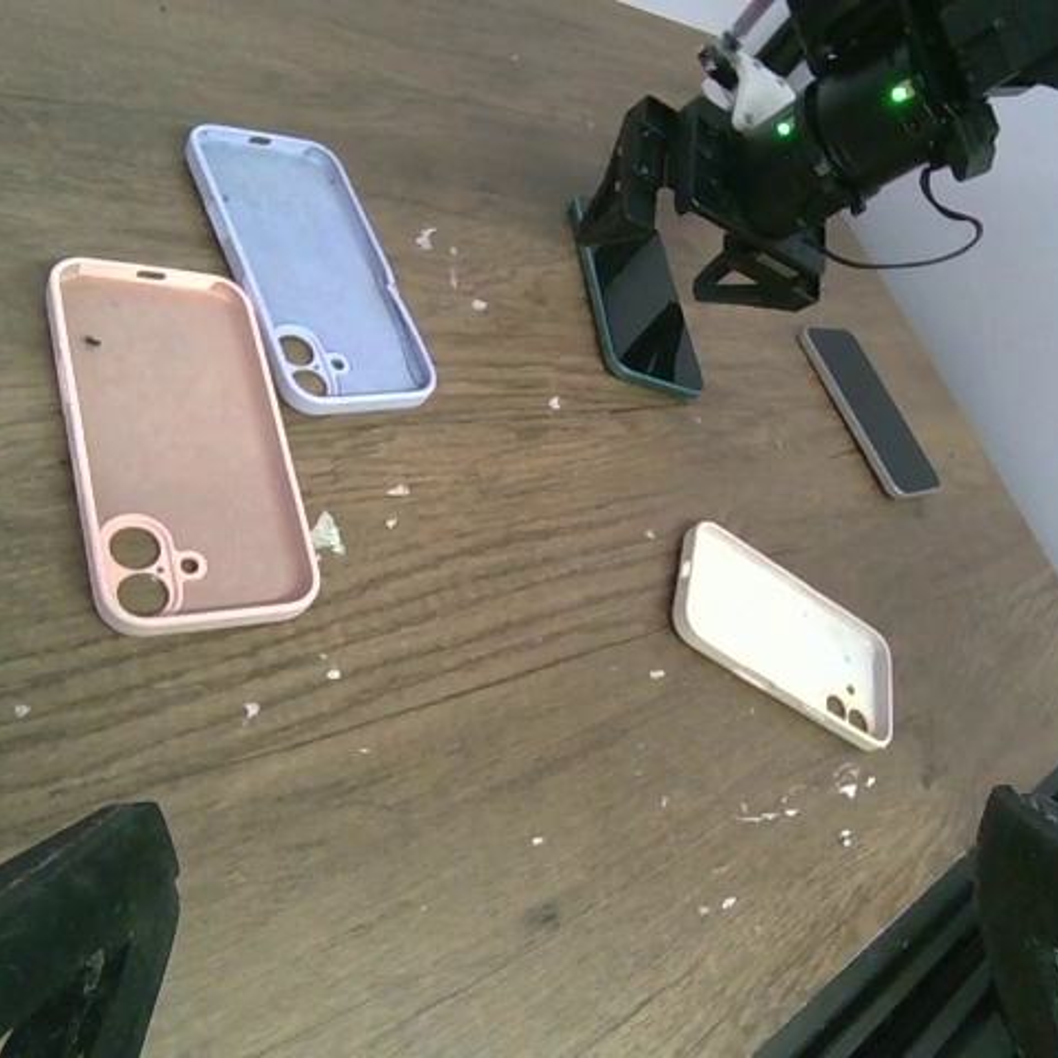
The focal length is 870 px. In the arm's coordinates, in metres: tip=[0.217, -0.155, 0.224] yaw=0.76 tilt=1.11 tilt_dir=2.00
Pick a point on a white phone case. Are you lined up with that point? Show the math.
White phone case: pixel (743, 611)
Going straight down, the gripper lands at: (170, 1003)
Offset right in the picture: about 0.249 m
Offset up in the picture: about 0.197 m
Picture right, in the arm's axes = (cos(yaw), sin(yaw)) = (cos(0.76), sin(0.76)) = (0.725, 0.689)
Picture up, in the arm's axes = (-sin(yaw), cos(yaw)) = (-0.689, 0.725)
Move = offset right * picture right + offset up * picture up = 0.249 * (0.725, 0.689) + 0.197 * (-0.689, 0.725) = (0.045, 0.314) m
New position = tip + move = (0.217, -0.155) + (0.045, 0.314) = (0.262, 0.159) m
Distance to move = sqrt(0.045^2 + 0.314^2) = 0.317 m
Lined up (within 0.02 m)? 0.317 >= 0.02, so no
